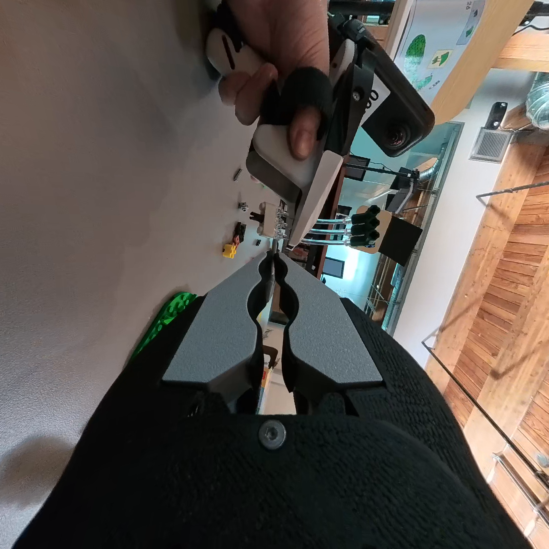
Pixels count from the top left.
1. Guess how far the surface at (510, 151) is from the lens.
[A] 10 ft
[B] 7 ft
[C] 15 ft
[A]
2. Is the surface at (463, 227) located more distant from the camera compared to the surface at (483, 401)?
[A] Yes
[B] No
[A]
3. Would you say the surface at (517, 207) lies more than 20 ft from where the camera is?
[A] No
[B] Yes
[A]
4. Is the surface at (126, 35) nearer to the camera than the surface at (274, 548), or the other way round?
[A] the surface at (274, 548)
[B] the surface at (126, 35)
[A]
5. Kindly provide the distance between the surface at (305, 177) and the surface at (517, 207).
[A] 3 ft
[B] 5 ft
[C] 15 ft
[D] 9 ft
[C]
